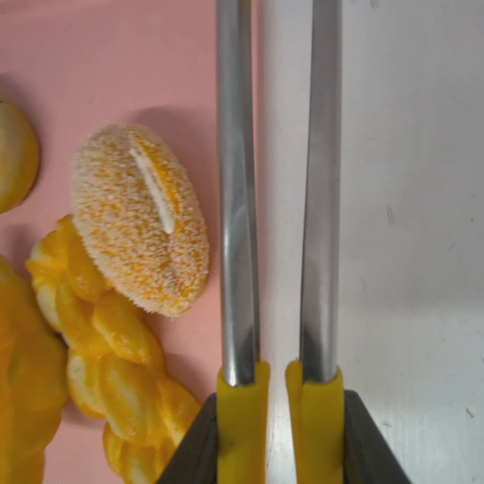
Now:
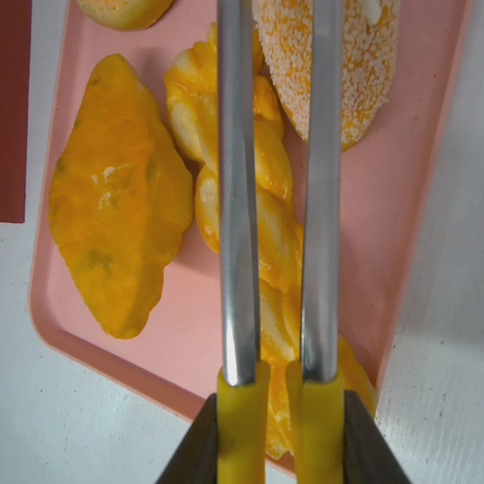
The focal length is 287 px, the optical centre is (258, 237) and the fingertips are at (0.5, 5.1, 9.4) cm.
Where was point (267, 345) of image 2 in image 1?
out of view
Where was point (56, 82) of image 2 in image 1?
out of view
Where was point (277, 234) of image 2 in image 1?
[136, 404]
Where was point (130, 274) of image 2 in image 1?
out of view
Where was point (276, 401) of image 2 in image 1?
out of view
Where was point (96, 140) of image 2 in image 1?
out of view
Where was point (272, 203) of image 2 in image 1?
[130, 373]
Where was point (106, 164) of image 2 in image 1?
out of view
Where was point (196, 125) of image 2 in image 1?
[56, 310]
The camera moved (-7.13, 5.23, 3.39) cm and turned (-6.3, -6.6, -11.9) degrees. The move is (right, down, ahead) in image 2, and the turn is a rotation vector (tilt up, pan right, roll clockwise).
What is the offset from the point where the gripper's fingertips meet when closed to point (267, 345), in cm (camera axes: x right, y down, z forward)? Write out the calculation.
In image 1: out of view, so can't triangulate
Depth by eye ≈ 13.9 cm
Right of the camera ≈ 0.5 cm
Down from the camera ≈ 4.9 cm
From the fingertips = (right, down, depth) - fingertips = (0.5, 4.9, 13.9) - (0.5, 5.1, 9.4) = (0.0, -0.2, 4.5) cm
Would the fingertips close on that exact spot? no
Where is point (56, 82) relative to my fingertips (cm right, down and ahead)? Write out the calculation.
In image 1: out of view, so can't triangulate
Depth by eye ≈ 20.7 cm
Right of the camera ≈ -14.7 cm
Down from the camera ≈ -10.5 cm
From the fingertips = (right, down, depth) - fingertips = (-14.7, -10.5, 20.7) - (0.5, 5.1, 9.4) = (-15.2, -15.6, 11.3) cm
Would the fingertips close on that exact spot? no
